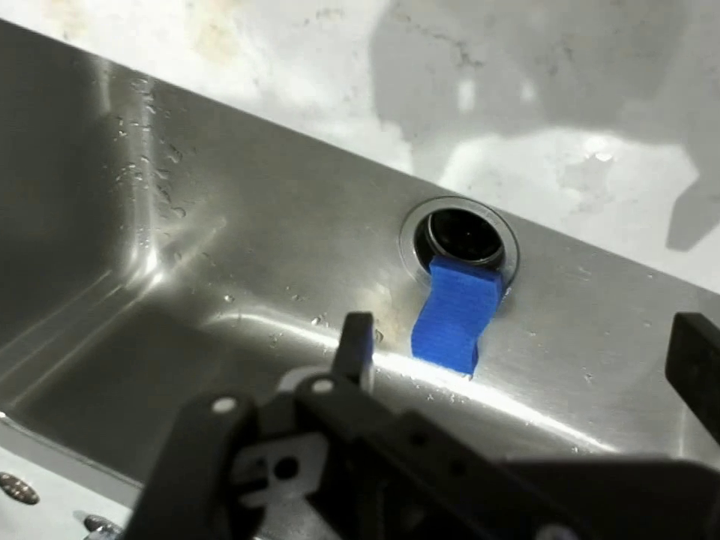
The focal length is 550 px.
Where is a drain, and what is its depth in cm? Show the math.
Position in the image: (453, 227)
Endpoints: (400, 239), (515, 241)
Size in pixels = √((515 - 400)² + (241 - 239)²) = 115 px
True size ≈ 10.8 cm
Distance = focal length · true size / size in pixels = 550 · 10.8 / 115 = 51.7 cm
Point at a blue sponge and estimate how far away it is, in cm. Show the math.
Position in the image: (463, 301)
Endpoints: (424, 306), (487, 324)
Size in pixels = √((487 - 424)² + (324 - 306)²) = 66 px
True size ≈ 6.5 cm
Distance = focal length · true size / size in pixels = 550 · 6.5 / 66 = 54.2 cm
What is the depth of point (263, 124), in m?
0.489
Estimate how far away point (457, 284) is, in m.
0.525
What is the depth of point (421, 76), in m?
0.188
